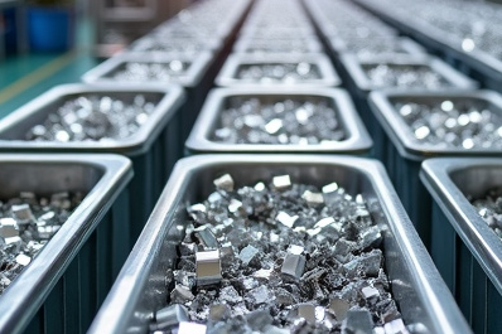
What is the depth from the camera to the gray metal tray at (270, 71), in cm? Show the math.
Opposite edges: (214, 81), (341, 81)
True size parallel to the image plane ~ 38.8 cm
Apparent size = 341 - 214 = 127 px
Focal length ~ 830 px
Distance = focal length * true size / apparent size = 830 * 38.8 / 127 = 253.6 cm
